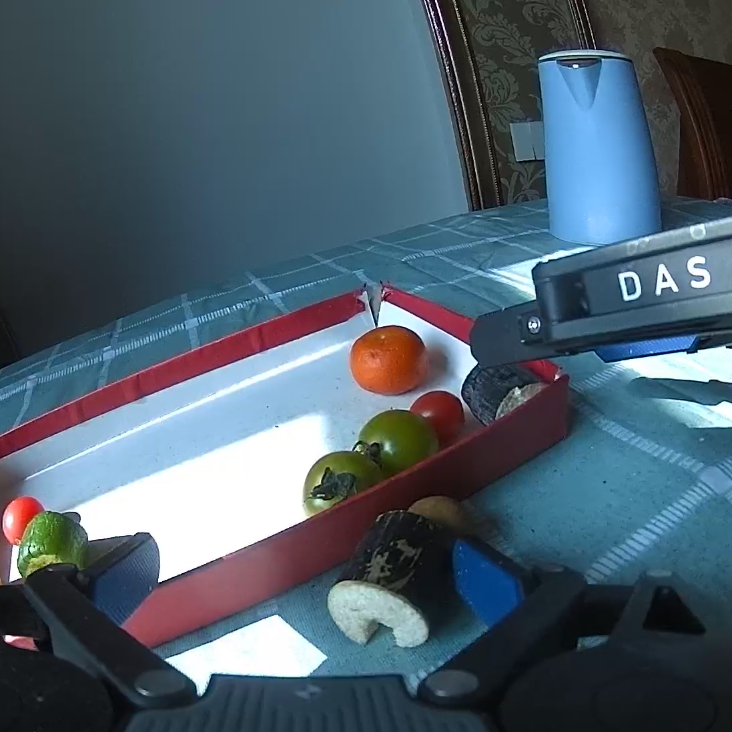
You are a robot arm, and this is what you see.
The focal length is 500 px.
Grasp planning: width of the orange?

~44 millimetres

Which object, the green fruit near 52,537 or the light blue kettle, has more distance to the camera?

the light blue kettle

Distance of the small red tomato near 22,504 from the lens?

~228 millimetres

